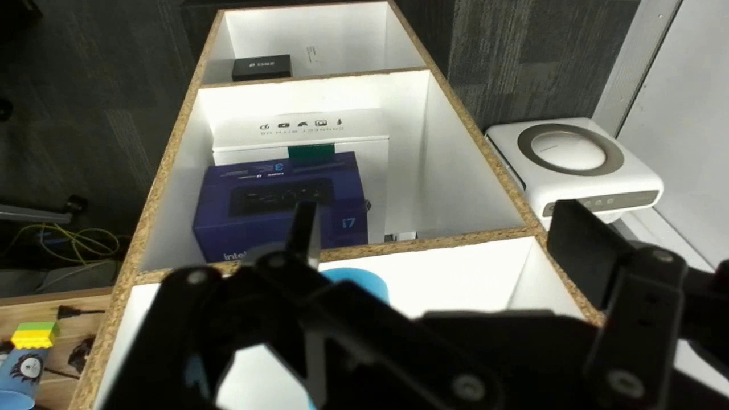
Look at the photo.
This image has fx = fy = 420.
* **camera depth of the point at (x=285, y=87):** 514 mm
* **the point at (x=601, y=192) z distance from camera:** 1305 mm
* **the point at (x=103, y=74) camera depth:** 1328 mm
